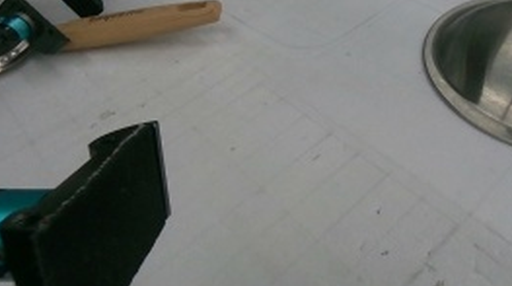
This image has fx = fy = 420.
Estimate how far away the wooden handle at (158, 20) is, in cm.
27.8
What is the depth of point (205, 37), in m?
0.293
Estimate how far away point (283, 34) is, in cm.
29.0
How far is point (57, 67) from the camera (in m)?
0.281
